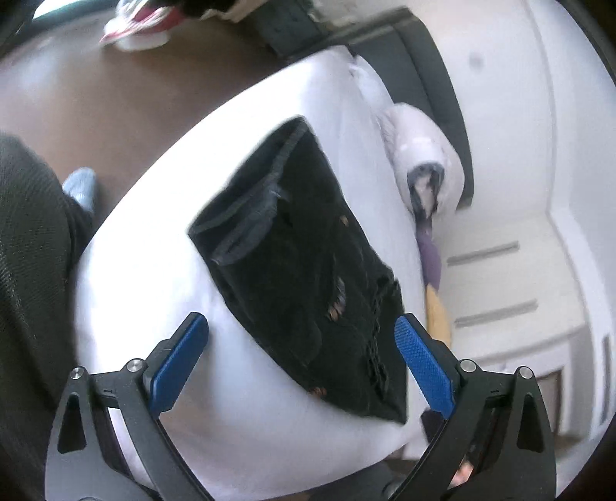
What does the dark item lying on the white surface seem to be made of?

It seems to be made of fabric.

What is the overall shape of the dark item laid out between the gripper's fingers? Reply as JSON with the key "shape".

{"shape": "roughly rectangular"}

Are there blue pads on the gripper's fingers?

Yes, both gripper fingers have blue pads.

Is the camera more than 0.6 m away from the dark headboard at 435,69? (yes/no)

Yes

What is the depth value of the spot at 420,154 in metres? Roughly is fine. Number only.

0.95

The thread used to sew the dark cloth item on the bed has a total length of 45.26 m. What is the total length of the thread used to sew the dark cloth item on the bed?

The thread has a total length of 45.26 m.

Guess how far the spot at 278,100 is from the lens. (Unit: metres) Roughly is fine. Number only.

0.30

